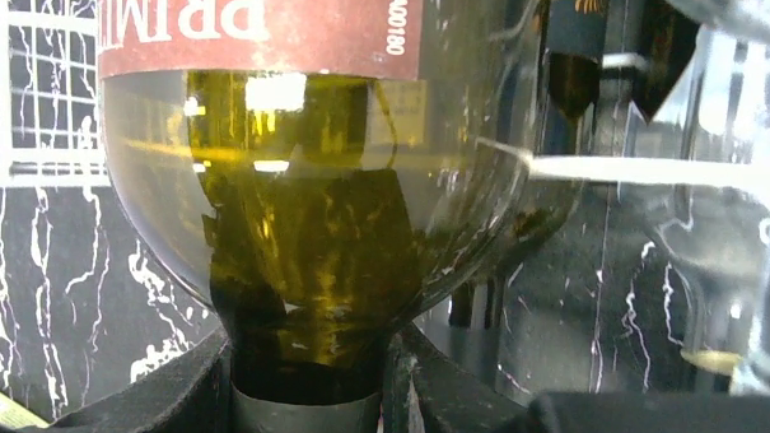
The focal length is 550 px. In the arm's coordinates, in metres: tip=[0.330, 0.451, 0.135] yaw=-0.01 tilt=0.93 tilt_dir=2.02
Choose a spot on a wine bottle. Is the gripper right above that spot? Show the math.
Wine bottle: pixel (307, 63)
Going straight down, the gripper lands at: (453, 277)
Gap right in the picture ~ 0.043 m (measured in the arm's xy plane; from this camera angle, the point appears left of the landing spot)
Gap up in the picture ~ 0.046 m
Picture right, in the arm's axes = (cos(yaw), sin(yaw)) = (cos(-0.01), sin(-0.01)) = (1.000, -0.010)
Picture up, in the arm's axes = (-sin(yaw), cos(yaw)) = (0.010, 1.000)
Move = gap right * picture right + gap up * picture up = 0.043 * (1.000, -0.010) + 0.046 * (0.010, 1.000) = (0.043, 0.046) m
New position = tip + move = (0.330, 0.451) + (0.043, 0.046) = (0.373, 0.497) m
Distance to move = sqrt(0.043**2 + 0.046**2) = 0.063 m
Lined up (within 0.02 m)? 0.063 >= 0.02, so no
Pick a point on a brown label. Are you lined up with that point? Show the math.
Brown label: pixel (303, 7)
Going straight down, the gripper lands at: (453, 277)
Gap right in the picture ~ 0.042 m (measured in the arm's xy plane; from this camera angle, the point appears left of the landing spot)
Gap up in the picture ~ 0.052 m
Picture right, in the arm's axes = (cos(yaw), sin(yaw)) = (cos(-0.01), sin(-0.01)) = (1.000, -0.010)
Picture up, in the arm's axes = (-sin(yaw), cos(yaw)) = (0.010, 1.000)
Move = gap right * picture right + gap up * picture up = 0.042 * (1.000, -0.010) + 0.052 * (0.010, 1.000) = (0.043, 0.052) m
New position = tip + move = (0.330, 0.451) + (0.043, 0.052) = (0.373, 0.503) m
Distance to move = sqrt(0.043**2 + 0.052**2) = 0.067 m
Lined up (within 0.02 m)? 0.067 >= 0.02, so no
